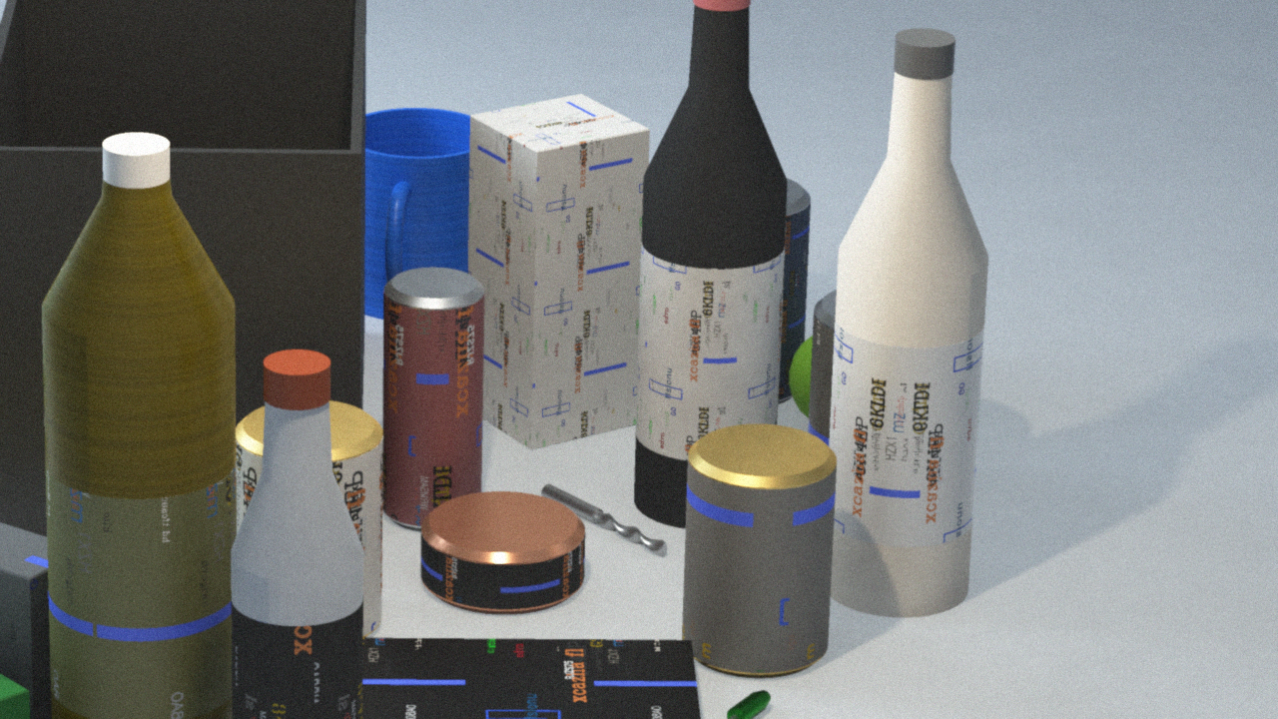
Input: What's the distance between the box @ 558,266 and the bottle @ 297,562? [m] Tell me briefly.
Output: That's roughly 0.49 m.
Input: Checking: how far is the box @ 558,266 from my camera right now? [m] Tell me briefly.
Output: The depth is 2.47 m.
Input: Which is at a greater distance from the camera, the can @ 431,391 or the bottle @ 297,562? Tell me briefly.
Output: It's the can.
